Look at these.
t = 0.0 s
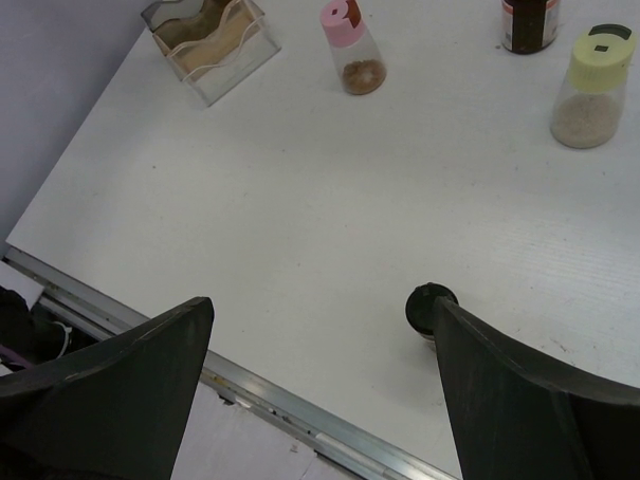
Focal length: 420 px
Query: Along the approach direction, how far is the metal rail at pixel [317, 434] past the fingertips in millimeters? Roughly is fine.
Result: 45
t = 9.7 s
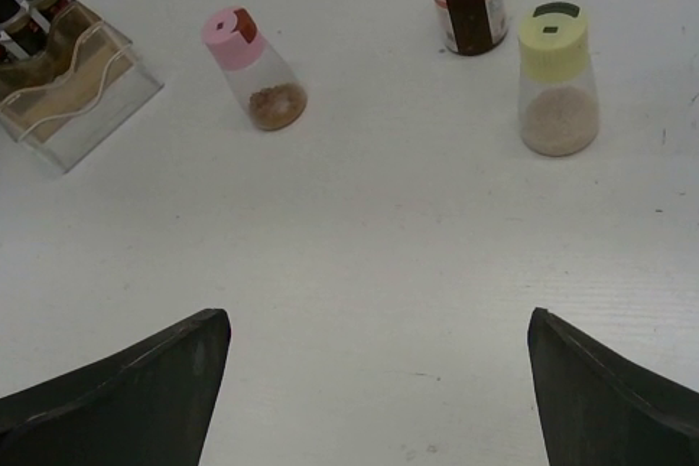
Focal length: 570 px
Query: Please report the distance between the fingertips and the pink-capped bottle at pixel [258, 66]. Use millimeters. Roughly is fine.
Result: 429
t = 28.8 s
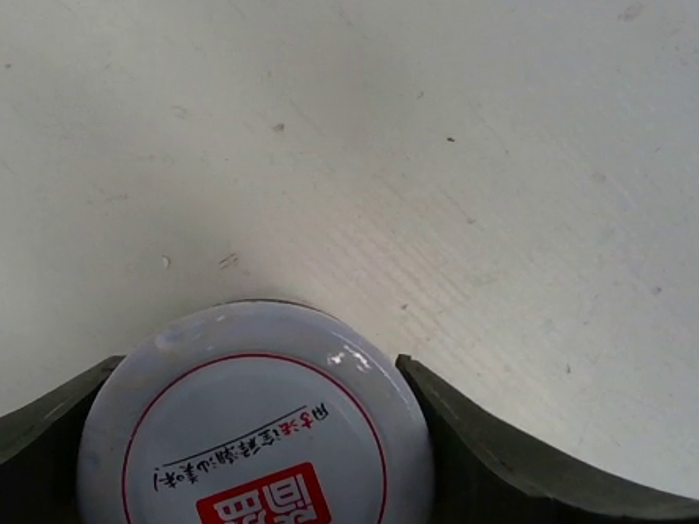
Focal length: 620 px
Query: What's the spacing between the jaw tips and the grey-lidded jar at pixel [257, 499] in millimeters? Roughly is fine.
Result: 51
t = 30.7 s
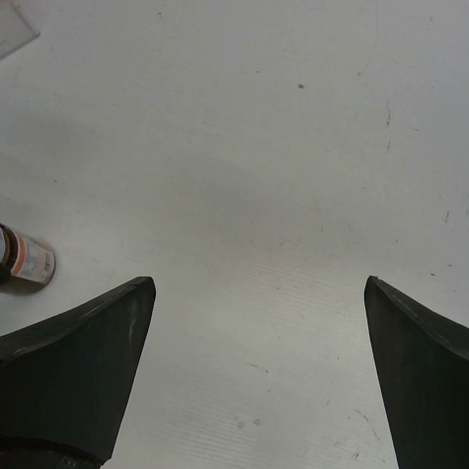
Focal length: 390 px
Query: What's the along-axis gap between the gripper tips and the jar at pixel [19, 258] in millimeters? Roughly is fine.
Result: 123
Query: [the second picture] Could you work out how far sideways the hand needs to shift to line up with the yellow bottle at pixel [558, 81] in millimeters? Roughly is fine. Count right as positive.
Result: 115
